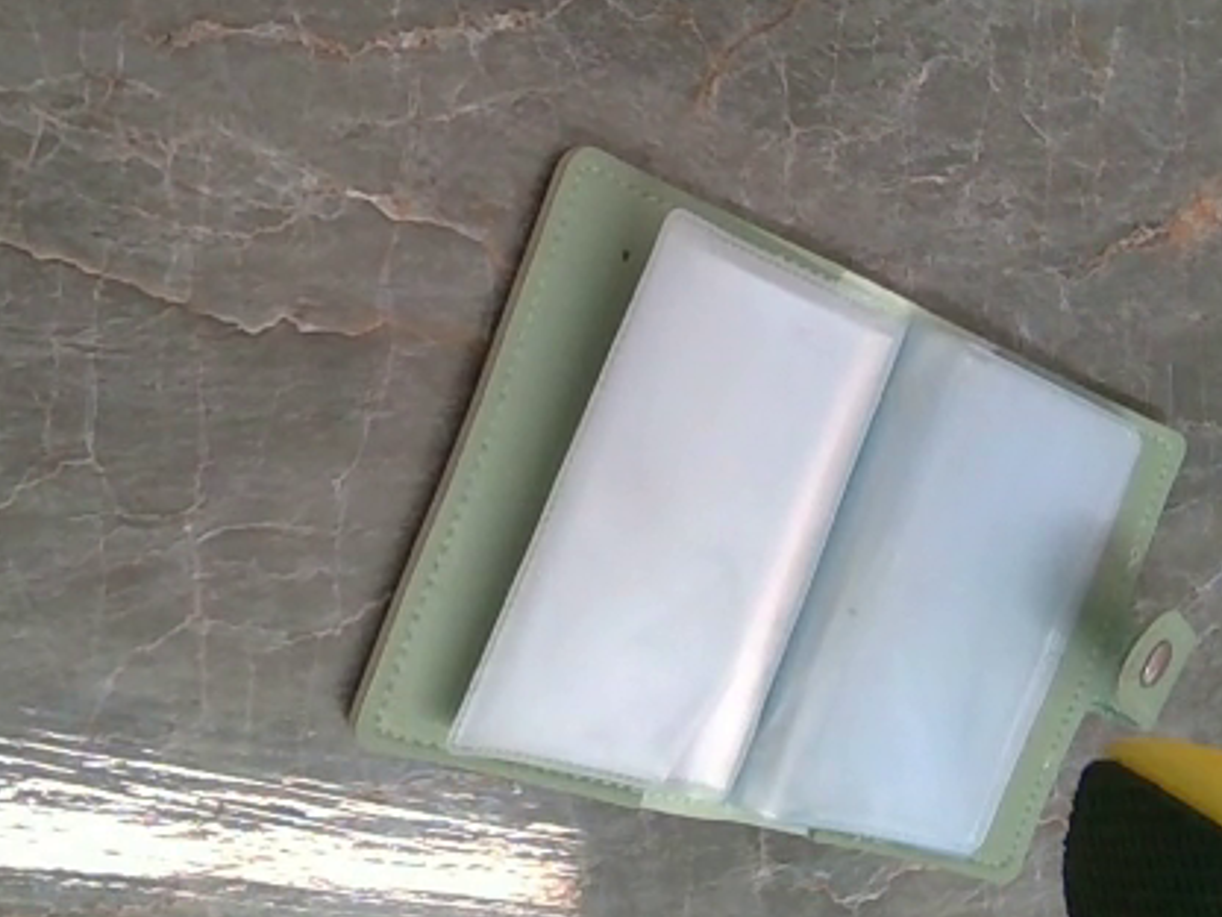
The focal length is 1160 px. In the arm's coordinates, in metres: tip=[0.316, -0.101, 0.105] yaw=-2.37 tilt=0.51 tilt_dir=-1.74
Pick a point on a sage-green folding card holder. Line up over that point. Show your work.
Sage-green folding card holder: at (606, 213)
Where the gripper would land: (259, 502)
Error right in the picture ≈ 0.061 m
Error up in the picture ≈ 0.043 m
Picture right, in the arm's axes = (cos(yaw), sin(yaw)) = (cos(-2.37), sin(-2.37)) = (-0.717, -0.697)
Picture up, in the arm's axes = (-sin(yaw), cos(yaw)) = (0.697, -0.717)
Move = error right × picture right + error up × picture up = 0.061 × (-0.717, -0.697) + 0.043 × (0.697, -0.717) = (-0.014, -0.073) m
Target = tip + move = (0.316, -0.101) + (-0.014, -0.073) = (0.302, -0.174) m
Distance to move = √((-0.014)² + (-0.073)²) = 0.074 m
Lined up before the move (within 0.02 m)? 0.074 ≥ 0.02, so no
